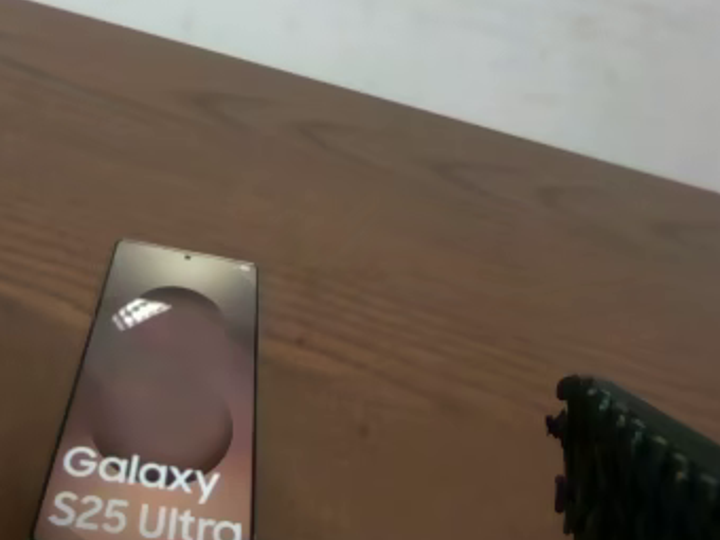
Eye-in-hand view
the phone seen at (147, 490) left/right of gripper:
left
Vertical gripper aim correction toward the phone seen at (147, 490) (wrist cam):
down
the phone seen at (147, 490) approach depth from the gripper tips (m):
0.10
